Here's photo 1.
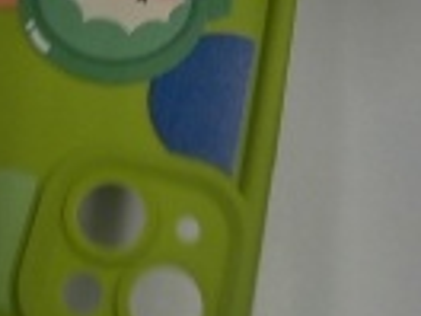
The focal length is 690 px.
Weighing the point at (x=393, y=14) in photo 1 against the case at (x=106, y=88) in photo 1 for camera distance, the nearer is the case at (x=106, y=88) in photo 1.
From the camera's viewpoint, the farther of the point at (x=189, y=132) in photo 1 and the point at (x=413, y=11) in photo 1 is the point at (x=413, y=11) in photo 1.
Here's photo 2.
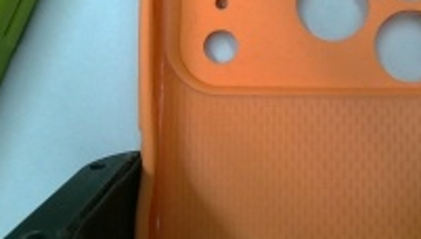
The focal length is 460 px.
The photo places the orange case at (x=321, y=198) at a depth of 8.5 centimeters.
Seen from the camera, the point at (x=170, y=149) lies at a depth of 9.1 centimeters.
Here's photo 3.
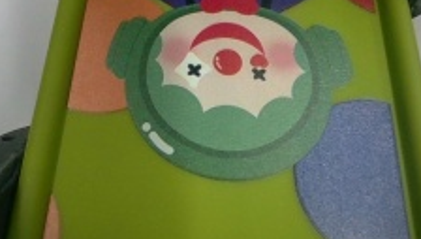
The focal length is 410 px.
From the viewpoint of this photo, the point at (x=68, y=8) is 7.4 centimeters away.
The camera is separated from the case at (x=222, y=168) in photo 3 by 6.5 centimeters.
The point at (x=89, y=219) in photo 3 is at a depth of 6.2 centimeters.
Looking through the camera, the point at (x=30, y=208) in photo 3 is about 6.1 centimeters away.
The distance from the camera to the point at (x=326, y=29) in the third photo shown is 7.6 centimeters.
